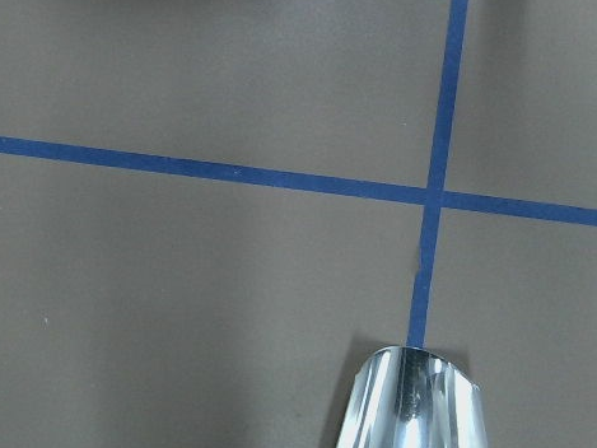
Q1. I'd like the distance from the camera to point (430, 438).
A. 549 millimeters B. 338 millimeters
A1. B

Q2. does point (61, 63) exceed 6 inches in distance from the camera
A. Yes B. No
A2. A

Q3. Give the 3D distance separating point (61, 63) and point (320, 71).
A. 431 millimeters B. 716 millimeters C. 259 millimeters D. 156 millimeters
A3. D

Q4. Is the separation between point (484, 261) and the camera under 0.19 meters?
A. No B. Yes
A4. A

